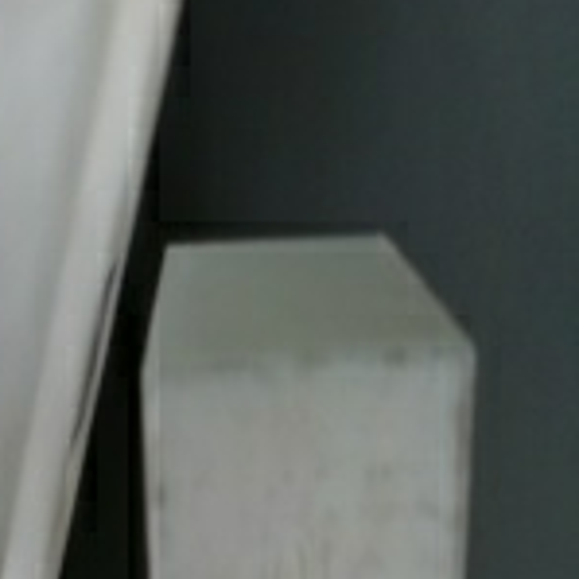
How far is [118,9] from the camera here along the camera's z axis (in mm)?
120

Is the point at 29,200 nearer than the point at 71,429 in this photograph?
No

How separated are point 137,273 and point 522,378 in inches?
3.40

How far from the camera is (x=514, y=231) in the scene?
137 millimetres

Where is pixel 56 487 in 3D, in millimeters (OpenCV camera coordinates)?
(-40, 19, 102)

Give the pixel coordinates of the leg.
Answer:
(305, 456)

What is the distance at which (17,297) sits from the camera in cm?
12.4

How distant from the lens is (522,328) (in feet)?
0.458

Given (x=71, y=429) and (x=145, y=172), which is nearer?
(x=71, y=429)

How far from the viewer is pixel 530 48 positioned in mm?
133

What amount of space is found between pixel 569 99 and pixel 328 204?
0.053m

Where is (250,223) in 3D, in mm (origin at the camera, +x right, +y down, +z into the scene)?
(-8, -8, 131)

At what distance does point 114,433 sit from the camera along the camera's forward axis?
0.438ft

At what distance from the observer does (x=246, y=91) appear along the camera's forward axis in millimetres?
127

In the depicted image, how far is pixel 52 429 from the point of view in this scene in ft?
0.330

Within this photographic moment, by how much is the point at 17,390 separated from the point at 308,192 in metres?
0.066

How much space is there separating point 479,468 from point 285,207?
57mm
